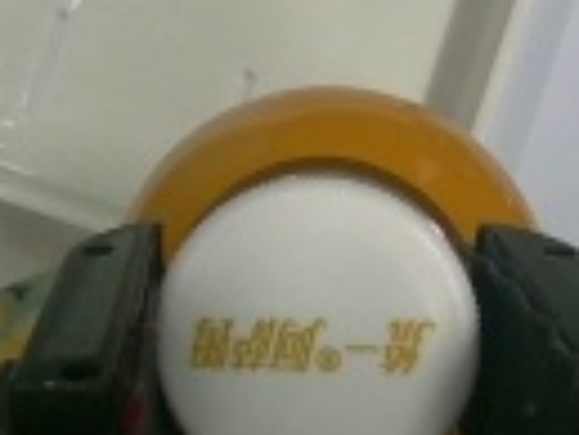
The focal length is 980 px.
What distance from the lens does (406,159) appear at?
0.113m

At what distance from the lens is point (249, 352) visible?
9.5 cm

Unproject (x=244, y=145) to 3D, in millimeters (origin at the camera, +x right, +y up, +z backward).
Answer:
(-6, 8, -116)

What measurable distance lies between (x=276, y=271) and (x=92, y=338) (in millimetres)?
21

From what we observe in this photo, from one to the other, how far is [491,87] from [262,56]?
0.234 ft

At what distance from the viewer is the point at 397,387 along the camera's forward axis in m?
0.095

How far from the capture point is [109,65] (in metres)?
0.311

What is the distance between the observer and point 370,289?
3.75 inches

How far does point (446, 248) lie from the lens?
97 millimetres

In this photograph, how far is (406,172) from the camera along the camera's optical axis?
113 millimetres

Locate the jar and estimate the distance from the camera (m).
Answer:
(311,338), 0.095 m

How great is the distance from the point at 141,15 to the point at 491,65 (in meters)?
0.111

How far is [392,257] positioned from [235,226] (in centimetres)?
1.6

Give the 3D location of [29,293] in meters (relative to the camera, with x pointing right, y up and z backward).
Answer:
(-0.077, -0.023, -0.283)

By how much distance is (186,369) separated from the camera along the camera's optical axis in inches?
3.75
